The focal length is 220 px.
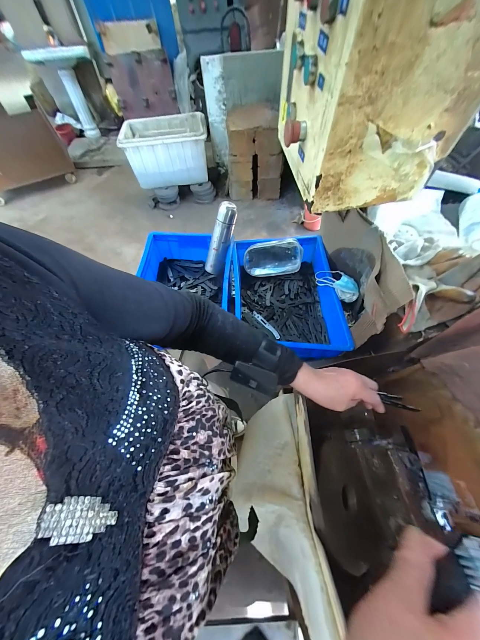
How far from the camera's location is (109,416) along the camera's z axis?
0.552 feet

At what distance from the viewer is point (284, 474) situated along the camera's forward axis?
464 millimetres

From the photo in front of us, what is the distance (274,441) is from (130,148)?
216.6cm

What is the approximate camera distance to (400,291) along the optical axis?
407 mm

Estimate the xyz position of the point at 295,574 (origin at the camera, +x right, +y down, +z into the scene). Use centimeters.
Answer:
(11.5, 52.2, 44.8)

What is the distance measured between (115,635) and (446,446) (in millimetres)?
484

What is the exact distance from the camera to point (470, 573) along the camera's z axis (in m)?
0.160

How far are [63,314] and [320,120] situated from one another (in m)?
0.407

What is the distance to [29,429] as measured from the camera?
0.415 ft

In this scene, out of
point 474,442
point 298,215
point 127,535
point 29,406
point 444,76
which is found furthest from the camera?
point 298,215

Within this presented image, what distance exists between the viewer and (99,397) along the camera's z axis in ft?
0.538

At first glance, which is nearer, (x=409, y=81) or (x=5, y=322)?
(x=5, y=322)

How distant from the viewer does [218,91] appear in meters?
1.549

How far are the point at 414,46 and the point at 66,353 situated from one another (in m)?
0.451

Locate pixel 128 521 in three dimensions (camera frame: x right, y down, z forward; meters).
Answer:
(-0.079, 0.143, 0.155)

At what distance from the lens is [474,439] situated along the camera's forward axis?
13.08 inches

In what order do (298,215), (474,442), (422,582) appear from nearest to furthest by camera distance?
(422,582) → (474,442) → (298,215)

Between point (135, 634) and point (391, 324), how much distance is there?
0.587m

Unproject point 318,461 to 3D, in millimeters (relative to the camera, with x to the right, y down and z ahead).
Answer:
(153, 277, 427)

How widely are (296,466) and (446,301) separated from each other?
43.7 centimetres

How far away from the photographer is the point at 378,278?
435mm

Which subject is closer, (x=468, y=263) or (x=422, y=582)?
(x=422, y=582)

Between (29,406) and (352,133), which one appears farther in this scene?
(352,133)
